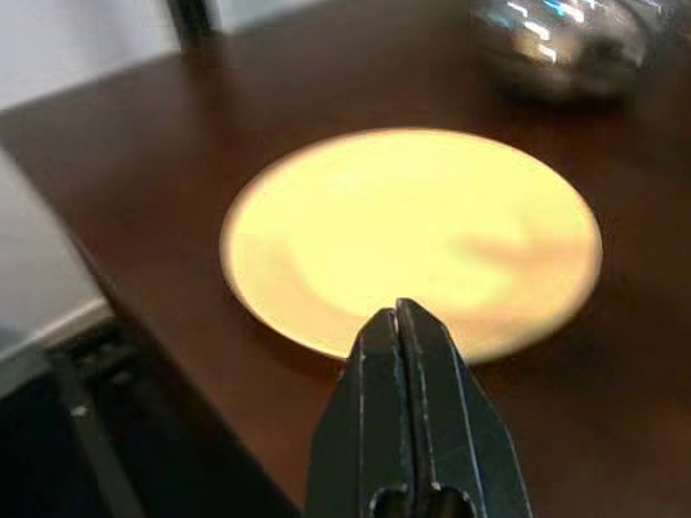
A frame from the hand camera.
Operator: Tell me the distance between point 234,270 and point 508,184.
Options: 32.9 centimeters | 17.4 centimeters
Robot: 17.4 centimeters
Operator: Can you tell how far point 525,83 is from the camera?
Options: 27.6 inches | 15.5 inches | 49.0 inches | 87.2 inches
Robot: 15.5 inches
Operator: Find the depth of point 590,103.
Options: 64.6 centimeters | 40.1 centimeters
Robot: 40.1 centimeters
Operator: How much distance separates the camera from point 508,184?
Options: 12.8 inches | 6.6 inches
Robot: 12.8 inches
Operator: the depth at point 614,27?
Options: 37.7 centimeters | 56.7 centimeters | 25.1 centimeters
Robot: 37.7 centimeters
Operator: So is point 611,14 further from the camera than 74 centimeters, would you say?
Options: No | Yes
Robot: No
